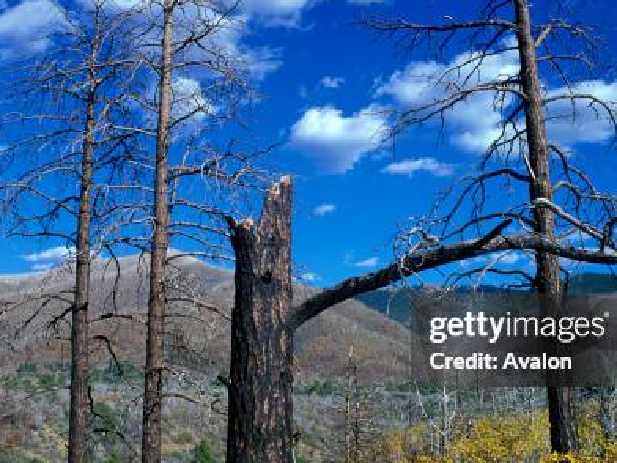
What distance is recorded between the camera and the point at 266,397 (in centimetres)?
450

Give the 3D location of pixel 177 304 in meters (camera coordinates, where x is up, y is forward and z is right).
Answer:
(-1.00, 10.09, -1.79)

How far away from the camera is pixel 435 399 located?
3042 inches

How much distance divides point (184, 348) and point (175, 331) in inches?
10.5

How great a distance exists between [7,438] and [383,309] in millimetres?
36479

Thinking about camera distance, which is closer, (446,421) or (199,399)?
(199,399)

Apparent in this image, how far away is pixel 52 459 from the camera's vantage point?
4507 cm

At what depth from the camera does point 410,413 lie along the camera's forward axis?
70094mm

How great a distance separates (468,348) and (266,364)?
469 cm

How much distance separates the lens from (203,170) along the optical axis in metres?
9.85

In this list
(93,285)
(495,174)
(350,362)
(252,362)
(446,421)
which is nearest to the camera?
(252,362)

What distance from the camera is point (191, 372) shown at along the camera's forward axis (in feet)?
32.6

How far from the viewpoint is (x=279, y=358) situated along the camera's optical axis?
181 inches

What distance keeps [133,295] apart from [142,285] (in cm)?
26

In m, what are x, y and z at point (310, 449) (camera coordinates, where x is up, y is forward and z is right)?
(-17.60, 59.55, 0.20)

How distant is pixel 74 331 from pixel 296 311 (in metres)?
7.35

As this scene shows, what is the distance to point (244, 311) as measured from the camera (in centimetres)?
467

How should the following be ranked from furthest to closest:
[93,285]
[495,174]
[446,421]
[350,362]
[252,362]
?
[350,362] → [446,421] → [93,285] → [495,174] → [252,362]

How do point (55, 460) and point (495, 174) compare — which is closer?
point (495, 174)

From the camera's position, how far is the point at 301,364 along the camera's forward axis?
8008 mm

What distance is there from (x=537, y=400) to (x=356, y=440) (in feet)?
124

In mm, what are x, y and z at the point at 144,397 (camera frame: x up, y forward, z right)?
(-2109, 9403, -2086)

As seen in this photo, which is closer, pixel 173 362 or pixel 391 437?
pixel 173 362
